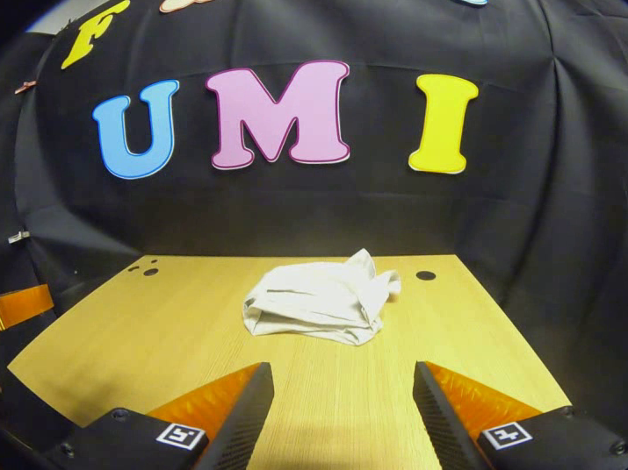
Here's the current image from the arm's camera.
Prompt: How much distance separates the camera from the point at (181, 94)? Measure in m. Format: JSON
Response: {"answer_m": 0.524}

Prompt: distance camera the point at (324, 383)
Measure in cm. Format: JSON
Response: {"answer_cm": 29.7}

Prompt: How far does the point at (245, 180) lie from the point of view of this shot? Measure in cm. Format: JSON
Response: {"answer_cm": 63.6}

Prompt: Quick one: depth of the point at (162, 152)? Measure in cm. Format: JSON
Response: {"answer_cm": 59.9}

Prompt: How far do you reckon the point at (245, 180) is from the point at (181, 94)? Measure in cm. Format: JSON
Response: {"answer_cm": 29.5}

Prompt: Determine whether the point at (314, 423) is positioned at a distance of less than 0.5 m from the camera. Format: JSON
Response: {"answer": true}

